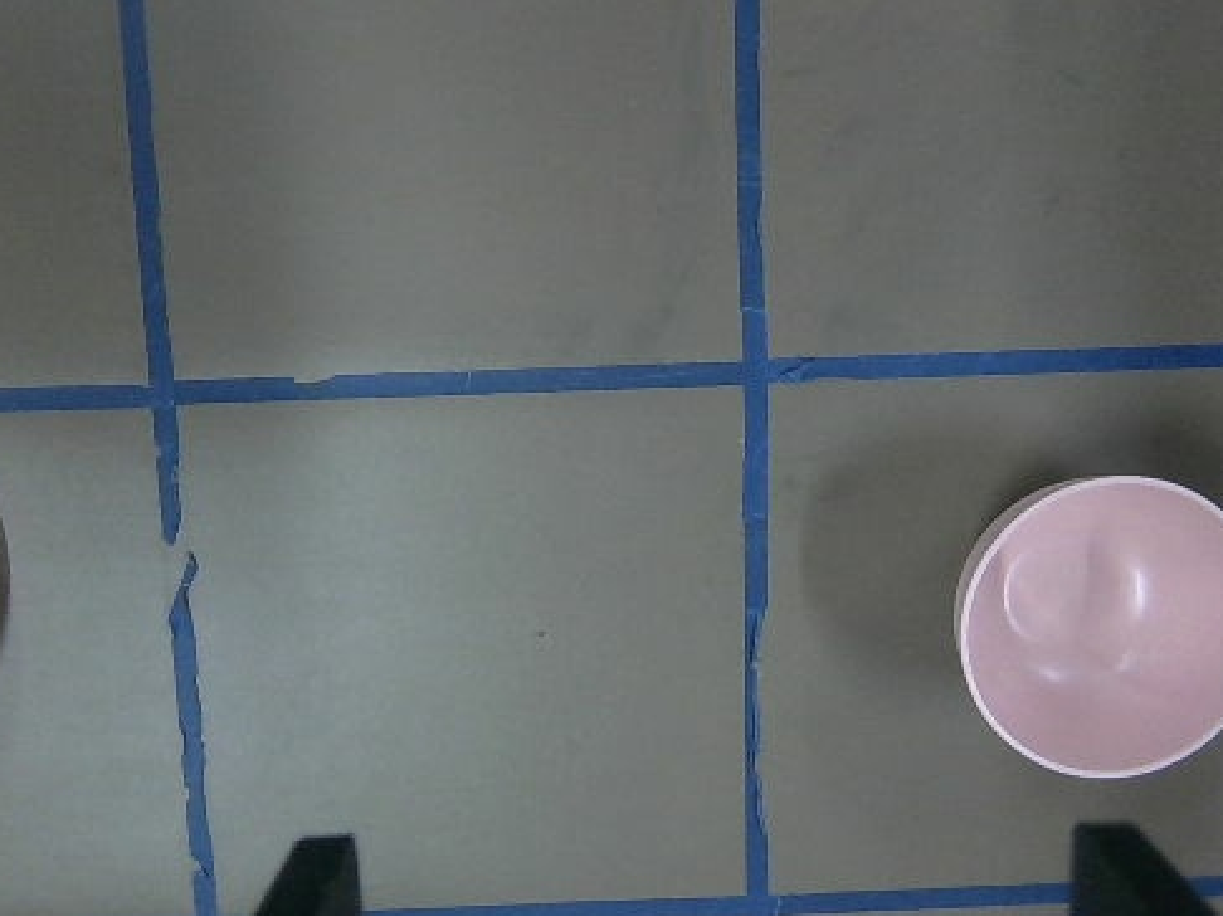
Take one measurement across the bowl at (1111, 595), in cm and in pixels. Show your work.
Actual span ≈ 11.9 cm
Edge pixels: (1113, 476), (1113, 776)
Apparent span = 776 - 476 = 300 px
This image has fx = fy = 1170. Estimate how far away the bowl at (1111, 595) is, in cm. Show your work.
Depth = focal length × actual span / apparent span = 1170 × 11.9 / 300 = 46.4 cm
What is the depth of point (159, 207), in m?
0.465
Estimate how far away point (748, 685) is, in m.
0.501
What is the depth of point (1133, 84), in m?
0.465
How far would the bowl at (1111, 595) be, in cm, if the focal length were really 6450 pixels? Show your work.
Depth = focal length × actual span / apparent span = 6450 × 11.9 / 300 = 255.8 cm
